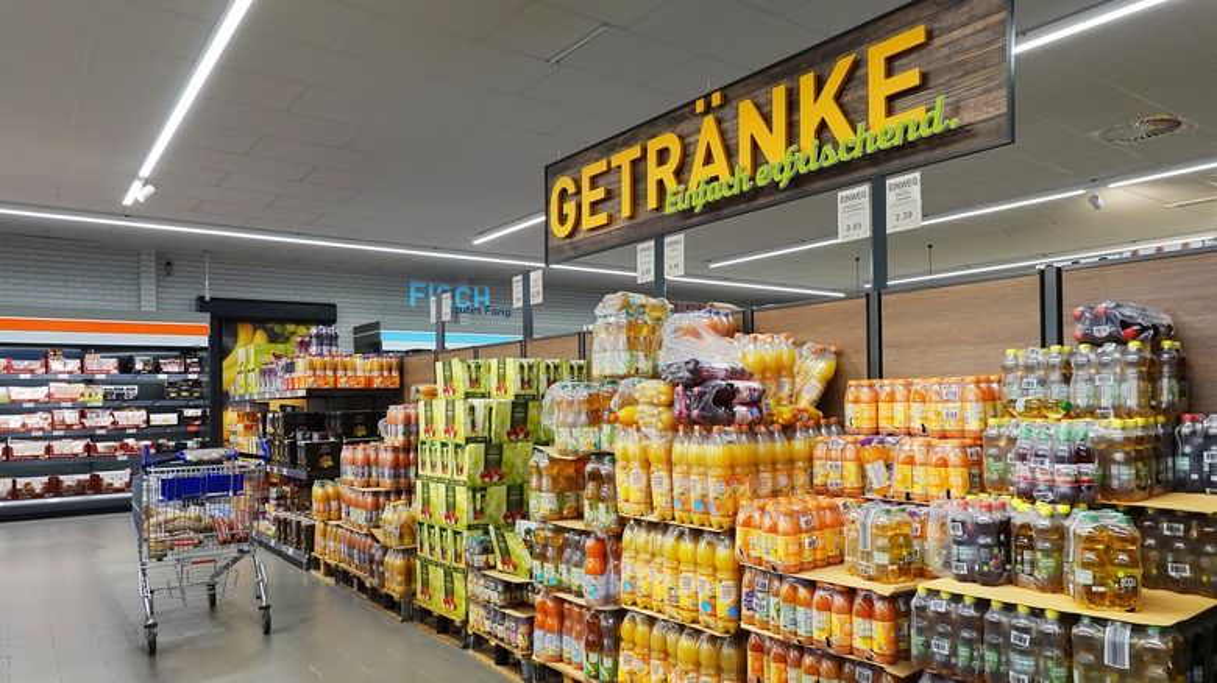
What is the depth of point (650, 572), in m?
3.619
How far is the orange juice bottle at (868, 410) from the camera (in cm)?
328.5
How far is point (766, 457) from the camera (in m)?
3.332
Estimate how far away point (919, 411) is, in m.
3.088
